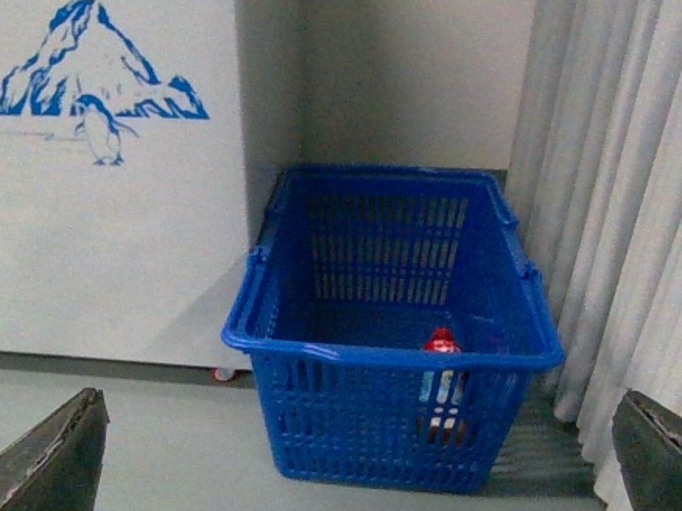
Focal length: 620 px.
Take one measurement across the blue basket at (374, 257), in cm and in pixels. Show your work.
Physical size: about 32.9 cm
Edge pixels: (228, 317), (556, 337)
Apparent size = sqrt((556 - 228)^2 + (337 - 317)^2) = 329 px
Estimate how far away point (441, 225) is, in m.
0.964
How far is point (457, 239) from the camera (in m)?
0.975
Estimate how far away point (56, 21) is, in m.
0.620
